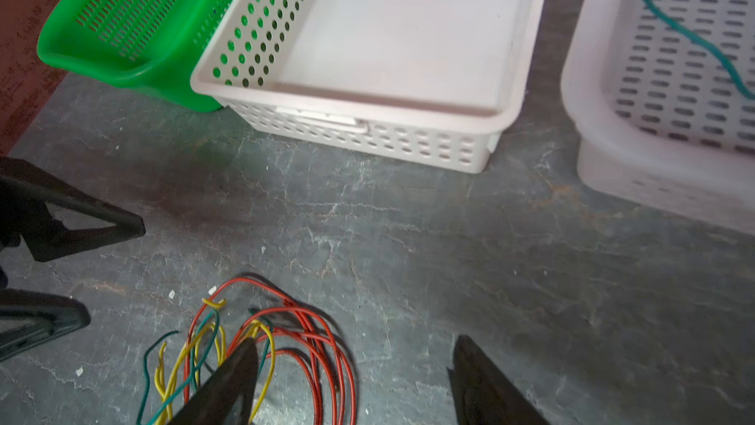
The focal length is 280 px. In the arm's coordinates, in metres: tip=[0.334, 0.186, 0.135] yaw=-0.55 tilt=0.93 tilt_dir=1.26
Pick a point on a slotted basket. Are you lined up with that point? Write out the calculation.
Slotted basket: at (332, 61)
Where the gripper would land if lowered vertically: (403, 347)
Offset right in the picture ≈ -0.056 m
Offset up in the picture ≈ 0.262 m
Picture right, in the arm's axes = (cos(yaw), sin(yaw)) = (cos(-0.55), sin(-0.55)) = (0.853, -0.523)
Picture up, in the arm's axes = (-sin(yaw), cos(yaw)) = (0.523, 0.853)
Move = offset right × picture right + offset up × picture up = -0.056 × (0.853, -0.523) + 0.262 × (0.523, 0.853) = (0.089, 0.253) m
Goal = tip + move = (0.334, 0.186) + (0.089, 0.253) = (0.423, 0.439) m
Length of the move = √(0.089² + 0.253²) = 0.268 m
Lined up (within 0.02 m)? 0.268 ≥ 0.02, so no
